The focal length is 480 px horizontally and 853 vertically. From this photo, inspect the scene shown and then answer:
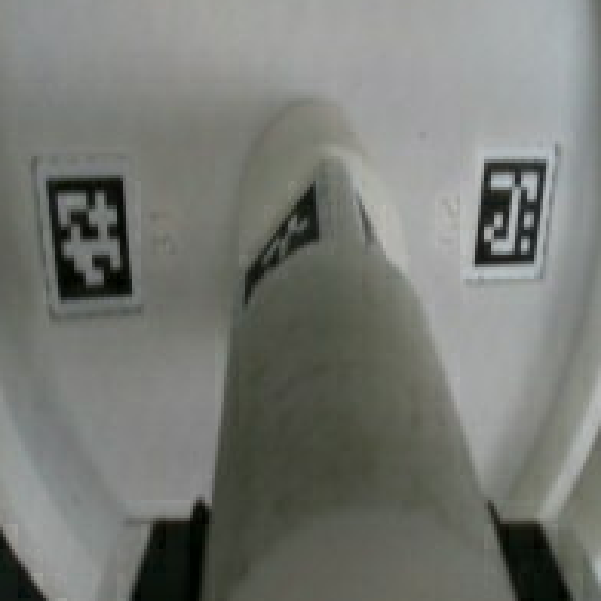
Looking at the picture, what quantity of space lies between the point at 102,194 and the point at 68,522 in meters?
0.06

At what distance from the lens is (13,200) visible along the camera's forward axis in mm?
136

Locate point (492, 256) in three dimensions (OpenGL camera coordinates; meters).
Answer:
(0.062, 0.008, -0.155)

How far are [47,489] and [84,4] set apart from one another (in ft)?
0.27

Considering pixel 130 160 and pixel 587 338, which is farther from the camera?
pixel 587 338

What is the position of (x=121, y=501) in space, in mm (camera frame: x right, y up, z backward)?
(-59, -37, -162)

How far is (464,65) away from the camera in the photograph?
0.14m

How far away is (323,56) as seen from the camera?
0.14 meters

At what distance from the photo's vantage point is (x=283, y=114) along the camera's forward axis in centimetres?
13.7

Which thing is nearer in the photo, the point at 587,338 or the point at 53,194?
the point at 53,194

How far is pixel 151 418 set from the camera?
0.16 meters

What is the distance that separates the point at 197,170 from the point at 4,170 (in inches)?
2.00

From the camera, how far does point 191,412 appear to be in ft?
0.52

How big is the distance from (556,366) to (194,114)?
0.13 metres

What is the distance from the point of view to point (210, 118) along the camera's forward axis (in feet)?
0.45

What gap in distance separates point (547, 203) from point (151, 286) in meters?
0.12

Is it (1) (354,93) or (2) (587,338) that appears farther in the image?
(2) (587,338)

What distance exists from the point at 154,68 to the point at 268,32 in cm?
3.1

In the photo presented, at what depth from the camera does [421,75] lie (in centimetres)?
13.9

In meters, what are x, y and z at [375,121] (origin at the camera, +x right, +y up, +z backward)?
(0.022, 0.030, -0.141)

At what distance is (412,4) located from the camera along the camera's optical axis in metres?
0.13
